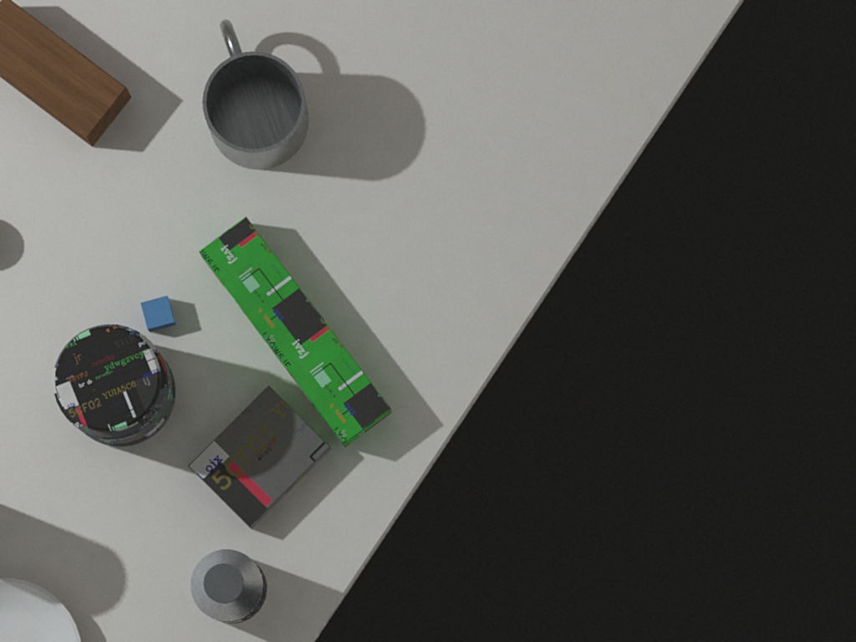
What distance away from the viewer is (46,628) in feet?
9.092

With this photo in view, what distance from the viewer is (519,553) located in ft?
11.949

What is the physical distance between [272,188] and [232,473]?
23.5 centimetres

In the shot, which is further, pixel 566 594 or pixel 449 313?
pixel 566 594

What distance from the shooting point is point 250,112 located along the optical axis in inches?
110.95

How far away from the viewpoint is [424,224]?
9.228 ft

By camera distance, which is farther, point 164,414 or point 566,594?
point 566,594

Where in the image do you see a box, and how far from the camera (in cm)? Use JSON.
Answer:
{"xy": [295, 332], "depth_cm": 276.4}

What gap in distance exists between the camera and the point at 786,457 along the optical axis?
11.986ft

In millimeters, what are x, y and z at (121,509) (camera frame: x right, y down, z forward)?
(-244, 150, 2787)

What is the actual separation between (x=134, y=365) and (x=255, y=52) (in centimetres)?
26.9

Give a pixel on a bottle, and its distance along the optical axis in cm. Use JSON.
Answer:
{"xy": [228, 586], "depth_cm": 264.7}

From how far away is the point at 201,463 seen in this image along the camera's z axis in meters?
2.765

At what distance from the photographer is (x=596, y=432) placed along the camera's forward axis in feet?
11.994

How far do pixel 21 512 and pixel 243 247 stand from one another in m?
0.276

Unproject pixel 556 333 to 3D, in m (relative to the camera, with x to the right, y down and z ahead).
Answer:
(0.135, 0.014, 3.667)

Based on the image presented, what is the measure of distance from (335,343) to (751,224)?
101.3cm

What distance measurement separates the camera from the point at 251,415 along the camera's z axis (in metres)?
2.769
